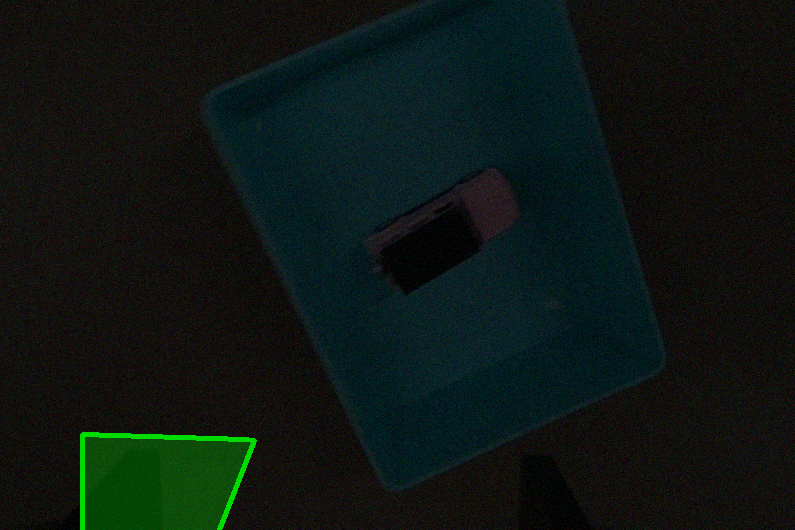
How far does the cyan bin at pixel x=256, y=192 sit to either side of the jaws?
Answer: 7.5 centimetres to the left
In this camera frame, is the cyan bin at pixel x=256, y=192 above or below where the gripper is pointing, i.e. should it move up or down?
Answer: up
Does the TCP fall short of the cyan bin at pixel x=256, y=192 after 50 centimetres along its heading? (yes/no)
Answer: no
